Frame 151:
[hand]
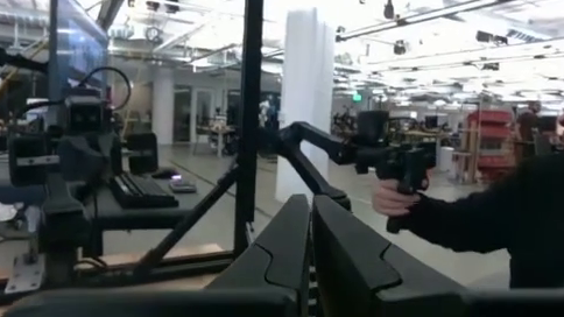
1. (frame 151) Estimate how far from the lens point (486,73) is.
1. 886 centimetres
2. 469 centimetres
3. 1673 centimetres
2.
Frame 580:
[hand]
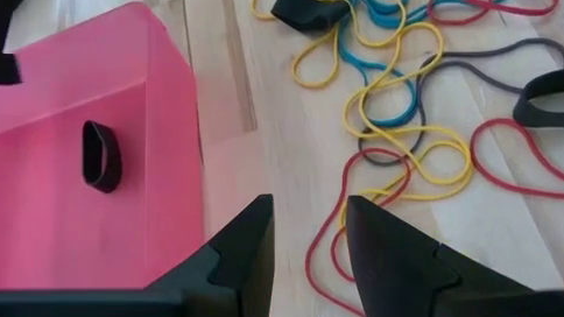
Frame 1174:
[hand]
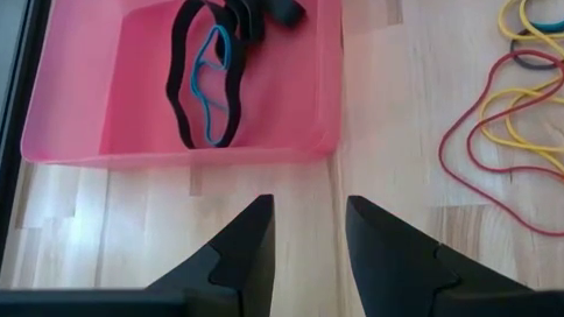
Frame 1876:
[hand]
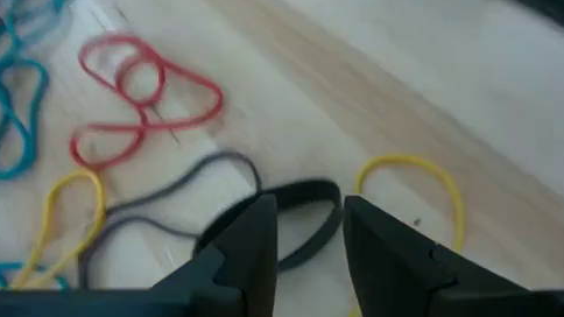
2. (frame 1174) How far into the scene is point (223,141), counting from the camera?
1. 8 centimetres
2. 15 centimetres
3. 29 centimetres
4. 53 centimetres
3.
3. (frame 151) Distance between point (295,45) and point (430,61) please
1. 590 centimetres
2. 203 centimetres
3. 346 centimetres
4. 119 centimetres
2.
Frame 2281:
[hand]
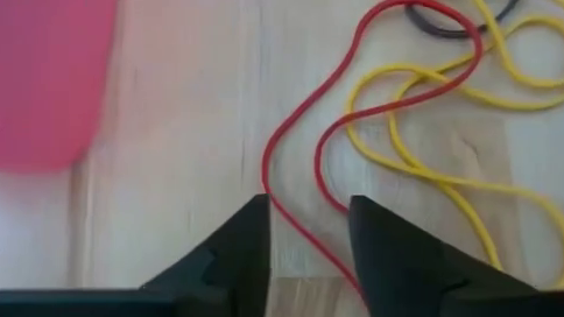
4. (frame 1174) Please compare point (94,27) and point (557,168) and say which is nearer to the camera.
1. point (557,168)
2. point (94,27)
1.
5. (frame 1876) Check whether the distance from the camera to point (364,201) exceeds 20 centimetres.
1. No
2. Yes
1.
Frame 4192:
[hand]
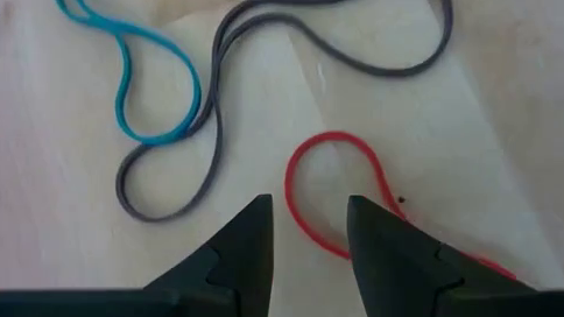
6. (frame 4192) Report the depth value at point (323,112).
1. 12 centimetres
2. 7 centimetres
1.
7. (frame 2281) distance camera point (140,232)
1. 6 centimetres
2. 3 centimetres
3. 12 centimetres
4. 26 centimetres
3.
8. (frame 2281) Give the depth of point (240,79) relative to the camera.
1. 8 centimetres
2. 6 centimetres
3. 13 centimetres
3.
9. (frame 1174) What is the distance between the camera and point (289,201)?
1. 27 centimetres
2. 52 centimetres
1.
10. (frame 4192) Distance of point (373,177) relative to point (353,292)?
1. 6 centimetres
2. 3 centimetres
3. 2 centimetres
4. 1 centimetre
2.
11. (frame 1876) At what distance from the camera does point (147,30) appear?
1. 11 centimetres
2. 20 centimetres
2.
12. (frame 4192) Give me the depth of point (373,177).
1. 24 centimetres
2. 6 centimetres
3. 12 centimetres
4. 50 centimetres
3.
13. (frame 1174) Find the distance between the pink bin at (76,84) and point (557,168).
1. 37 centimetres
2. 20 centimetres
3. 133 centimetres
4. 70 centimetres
1.
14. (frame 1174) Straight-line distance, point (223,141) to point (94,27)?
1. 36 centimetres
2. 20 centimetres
2.
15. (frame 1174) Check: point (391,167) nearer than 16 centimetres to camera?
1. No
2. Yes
1.
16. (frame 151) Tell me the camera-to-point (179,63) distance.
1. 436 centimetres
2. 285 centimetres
1.
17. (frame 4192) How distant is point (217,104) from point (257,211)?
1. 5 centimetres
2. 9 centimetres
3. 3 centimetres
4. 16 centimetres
1.
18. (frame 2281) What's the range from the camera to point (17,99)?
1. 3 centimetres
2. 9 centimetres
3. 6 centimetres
2.
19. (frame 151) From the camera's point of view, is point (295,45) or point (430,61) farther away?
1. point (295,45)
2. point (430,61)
2.
